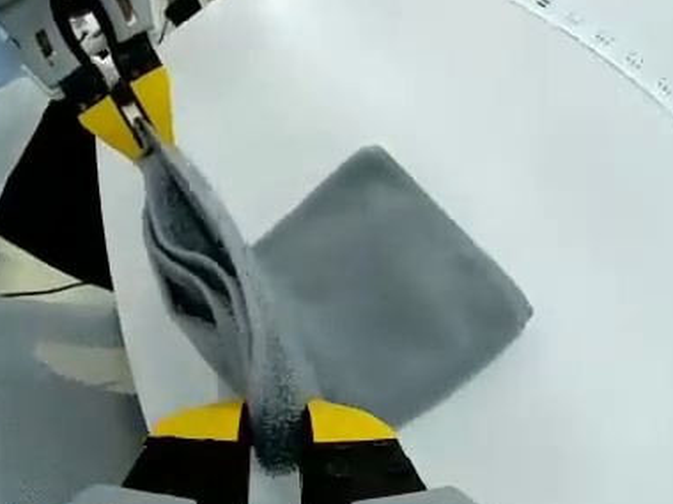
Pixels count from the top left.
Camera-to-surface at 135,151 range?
around 0.17 meters

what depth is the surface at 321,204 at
around 0.30 meters

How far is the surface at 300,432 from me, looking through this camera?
around 0.10 meters

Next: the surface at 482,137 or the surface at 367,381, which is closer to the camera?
the surface at 367,381

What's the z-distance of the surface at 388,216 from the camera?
around 0.27 meters

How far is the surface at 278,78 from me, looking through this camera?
around 0.40 meters

